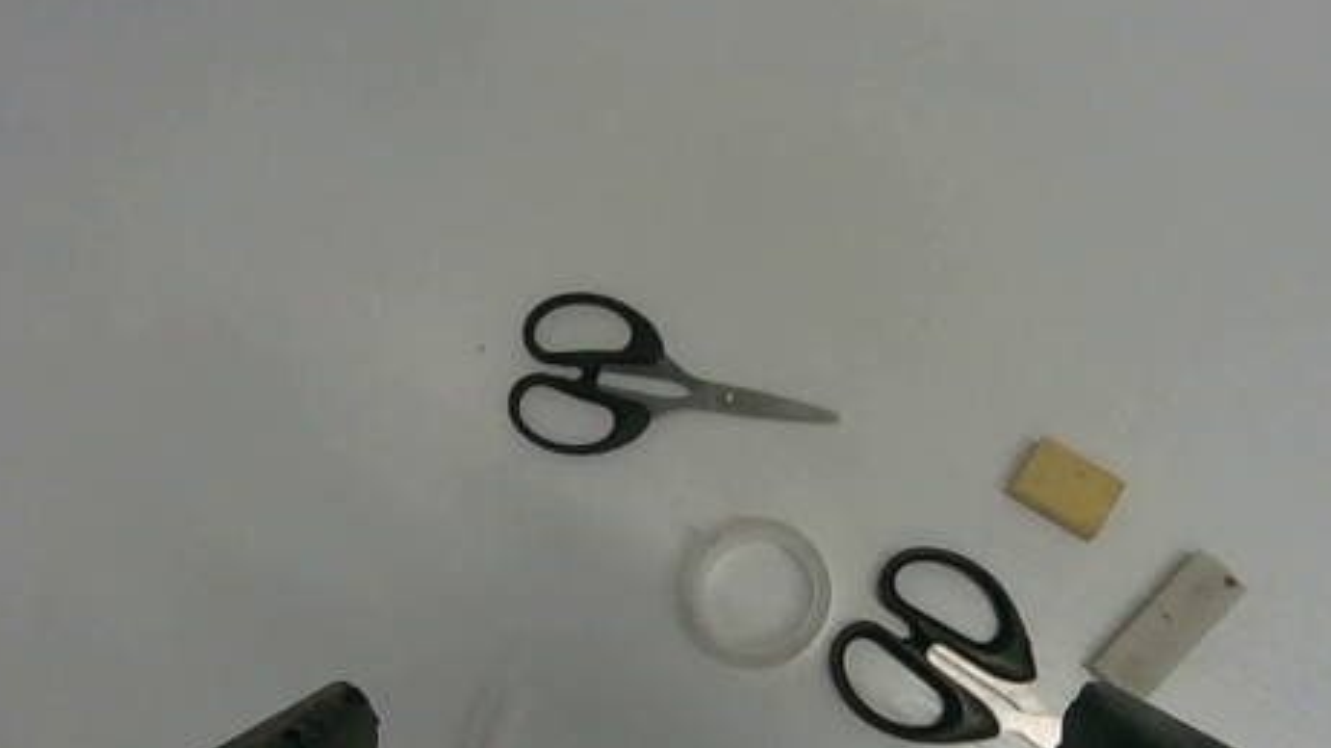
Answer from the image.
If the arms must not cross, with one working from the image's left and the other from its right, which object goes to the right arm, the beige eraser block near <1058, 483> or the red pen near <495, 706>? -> the beige eraser block
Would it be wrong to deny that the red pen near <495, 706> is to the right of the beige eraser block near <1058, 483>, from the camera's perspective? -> no
